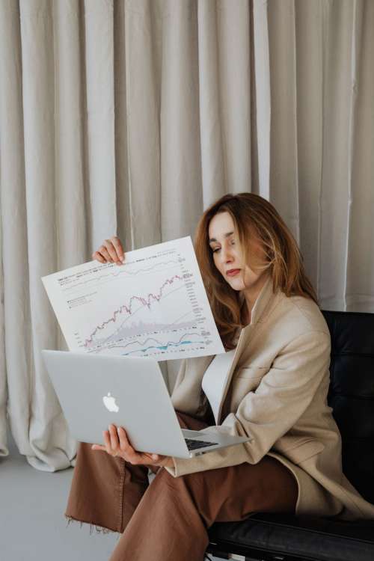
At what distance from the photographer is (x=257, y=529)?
4.62 ft

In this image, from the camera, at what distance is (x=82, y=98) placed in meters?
2.44

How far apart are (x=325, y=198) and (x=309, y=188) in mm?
72

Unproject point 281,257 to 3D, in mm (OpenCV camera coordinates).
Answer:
(242, -58, 1713)

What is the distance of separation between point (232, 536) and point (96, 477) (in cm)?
43

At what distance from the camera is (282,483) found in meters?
1.51

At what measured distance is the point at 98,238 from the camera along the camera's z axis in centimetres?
242

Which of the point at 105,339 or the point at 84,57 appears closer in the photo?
the point at 105,339

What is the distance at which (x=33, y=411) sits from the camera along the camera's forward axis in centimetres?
255

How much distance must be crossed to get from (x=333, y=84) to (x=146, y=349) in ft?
3.70

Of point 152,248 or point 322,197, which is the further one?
point 322,197

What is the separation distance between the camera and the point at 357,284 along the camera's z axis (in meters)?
2.20

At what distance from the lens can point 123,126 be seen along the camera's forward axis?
244 centimetres

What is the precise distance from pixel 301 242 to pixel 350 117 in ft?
1.43

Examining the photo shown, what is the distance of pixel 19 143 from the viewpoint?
2457 mm

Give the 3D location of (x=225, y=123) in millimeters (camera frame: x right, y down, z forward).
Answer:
(129, -529, 2250)

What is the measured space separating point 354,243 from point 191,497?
3.67ft

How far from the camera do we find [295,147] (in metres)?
2.20

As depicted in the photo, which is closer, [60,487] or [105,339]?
[105,339]

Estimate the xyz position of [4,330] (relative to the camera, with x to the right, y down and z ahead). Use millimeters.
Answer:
(-690, 190, 2525)

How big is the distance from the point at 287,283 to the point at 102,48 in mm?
1145
